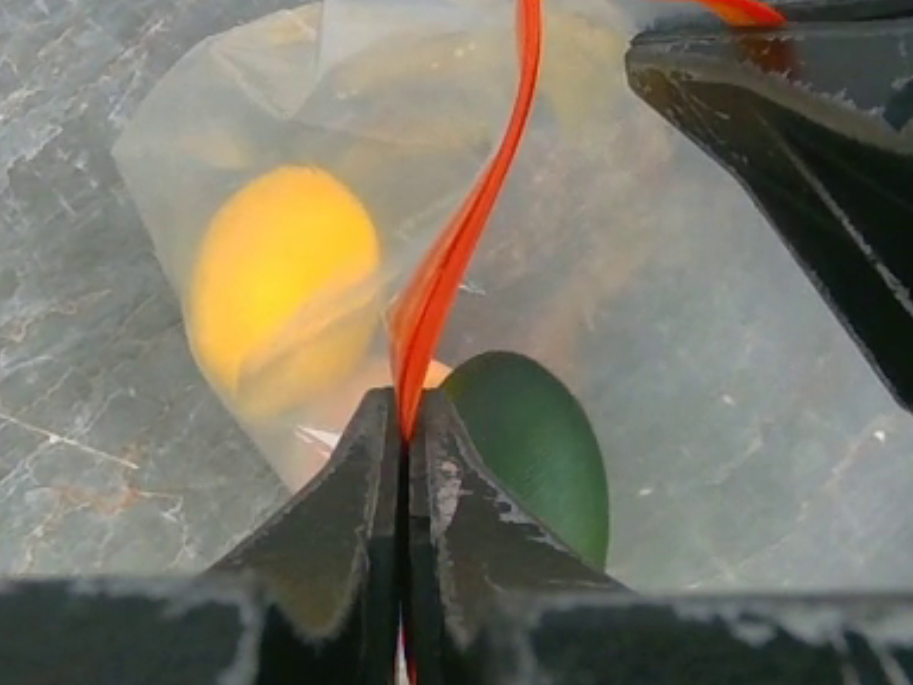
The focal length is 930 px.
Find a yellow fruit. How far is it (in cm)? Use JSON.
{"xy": [293, 341], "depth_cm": 37.7}
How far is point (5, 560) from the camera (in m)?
0.37
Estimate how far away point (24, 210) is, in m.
0.40
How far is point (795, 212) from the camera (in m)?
0.15
